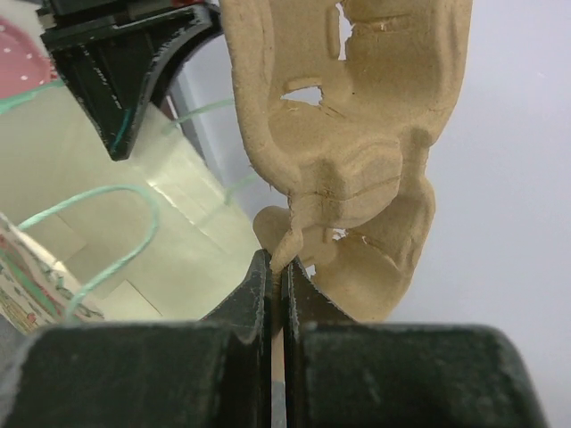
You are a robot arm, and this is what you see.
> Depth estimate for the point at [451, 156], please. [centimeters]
39.0
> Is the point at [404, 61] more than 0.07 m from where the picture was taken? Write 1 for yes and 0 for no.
1
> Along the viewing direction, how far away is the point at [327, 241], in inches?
6.7
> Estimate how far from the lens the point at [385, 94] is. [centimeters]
14.8
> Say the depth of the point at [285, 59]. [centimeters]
13.5
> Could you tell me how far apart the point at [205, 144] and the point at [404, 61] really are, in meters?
0.563
